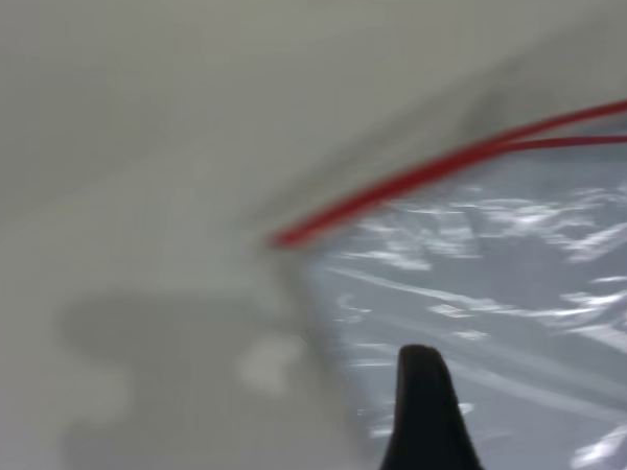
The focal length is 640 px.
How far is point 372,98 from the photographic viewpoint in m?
0.363

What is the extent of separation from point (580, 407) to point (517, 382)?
0.125 feet

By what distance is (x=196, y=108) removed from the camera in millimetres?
346

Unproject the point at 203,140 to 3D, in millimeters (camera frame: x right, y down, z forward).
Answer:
(-59, -51, 343)

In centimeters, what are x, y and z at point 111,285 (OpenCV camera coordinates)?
(-10.1, 2.5, 32.1)

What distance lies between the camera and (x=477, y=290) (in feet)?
1.170

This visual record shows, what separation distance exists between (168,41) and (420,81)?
0.142 meters

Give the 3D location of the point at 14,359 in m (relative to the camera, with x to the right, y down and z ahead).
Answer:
(-0.142, 0.060, 0.306)

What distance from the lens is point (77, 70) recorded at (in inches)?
13.29

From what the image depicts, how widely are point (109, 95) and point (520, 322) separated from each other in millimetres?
254

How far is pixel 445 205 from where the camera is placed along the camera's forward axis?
361 millimetres

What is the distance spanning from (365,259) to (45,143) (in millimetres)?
176

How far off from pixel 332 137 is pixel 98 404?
184mm

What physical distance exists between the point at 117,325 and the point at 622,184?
0.292 metres

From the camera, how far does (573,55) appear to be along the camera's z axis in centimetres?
38.5

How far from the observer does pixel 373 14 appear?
370 mm

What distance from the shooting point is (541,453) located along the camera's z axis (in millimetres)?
346

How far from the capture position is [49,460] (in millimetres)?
301
